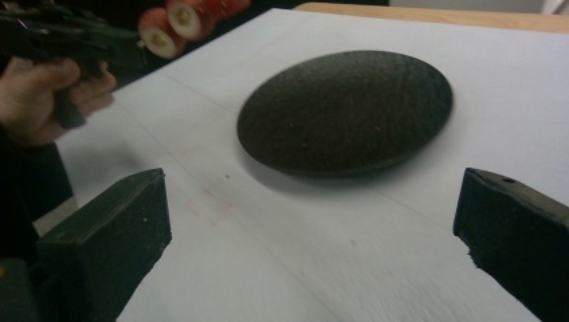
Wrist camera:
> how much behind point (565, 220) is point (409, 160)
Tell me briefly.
Approximately 18.4 cm.
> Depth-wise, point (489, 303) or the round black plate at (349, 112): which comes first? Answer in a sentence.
It looks like point (489, 303) is nearer.
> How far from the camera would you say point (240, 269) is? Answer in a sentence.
The camera is 21.0 cm from point (240, 269).
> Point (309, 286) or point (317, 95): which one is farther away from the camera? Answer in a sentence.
Point (317, 95) is the more distant one.
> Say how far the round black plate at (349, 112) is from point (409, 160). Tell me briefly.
Just about 8.1 cm.
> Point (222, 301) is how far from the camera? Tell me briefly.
19.5 cm from the camera.
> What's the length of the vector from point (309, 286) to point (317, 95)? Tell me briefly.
Roughly 21.1 cm in a straight line.
